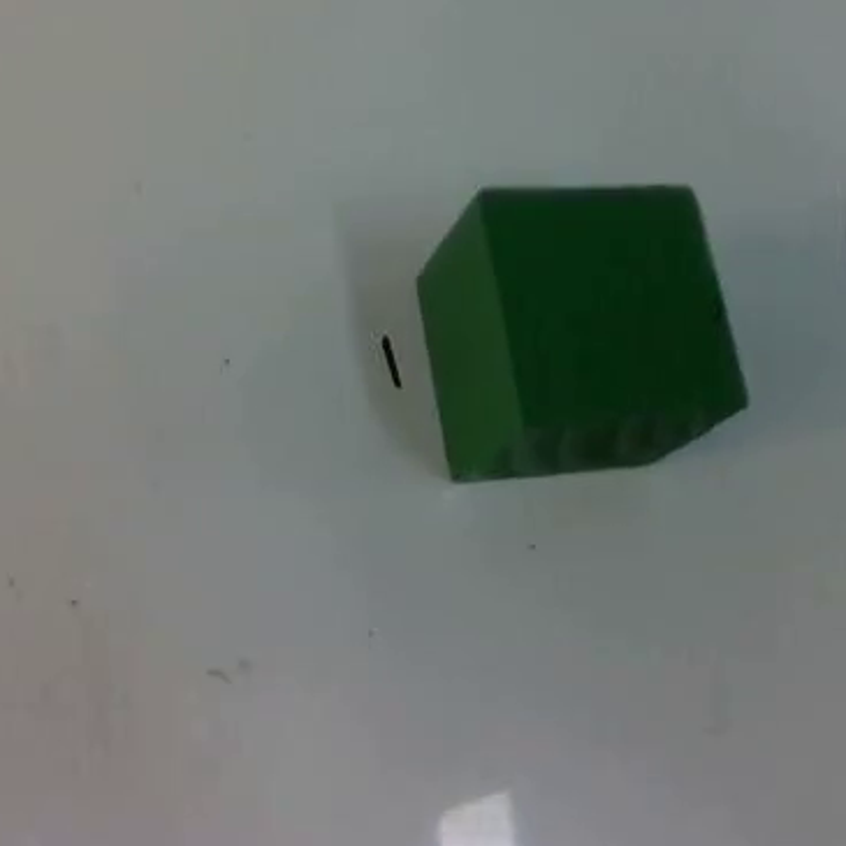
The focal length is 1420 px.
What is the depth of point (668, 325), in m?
0.28
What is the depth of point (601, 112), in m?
0.36
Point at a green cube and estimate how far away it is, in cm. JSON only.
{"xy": [580, 327], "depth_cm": 27.5}
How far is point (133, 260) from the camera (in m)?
0.31
